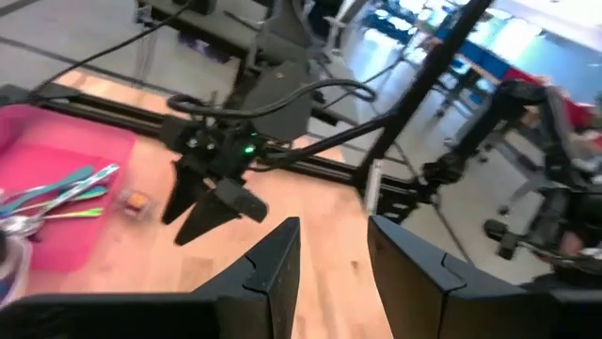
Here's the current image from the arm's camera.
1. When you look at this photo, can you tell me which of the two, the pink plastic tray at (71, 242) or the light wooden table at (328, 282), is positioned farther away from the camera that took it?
light wooden table
